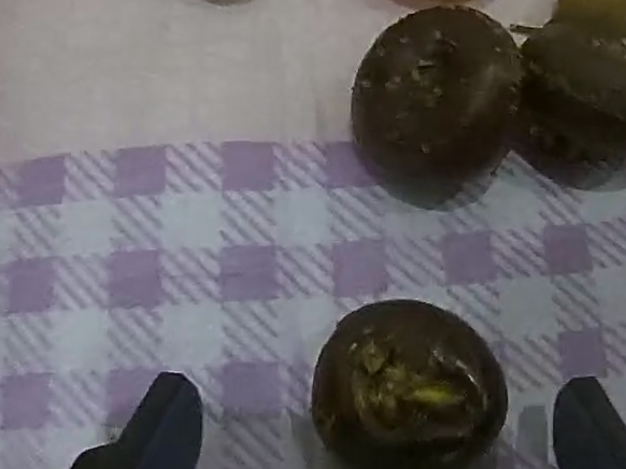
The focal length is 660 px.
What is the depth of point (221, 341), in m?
0.137
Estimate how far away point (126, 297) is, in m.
0.138
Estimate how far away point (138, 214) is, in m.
0.145
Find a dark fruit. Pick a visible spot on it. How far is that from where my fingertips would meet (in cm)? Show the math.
Where the fingertips would meet: pixel (372, 384), depth ≈ 13.1 cm
Dark fruit: pixel (411, 398), depth ≈ 11.8 cm
Forward = object depth - fingertip depth = 11.8 - 13.1 = -1.3 cm
Right of the fingertips ≈ 0.7 cm
Down from the fingertips ≈ -0.1 cm
Total distance = √(forward² + right² + down²) = √((-1.3)² + 0.7² + (-0.1)²) = 1.5 cm
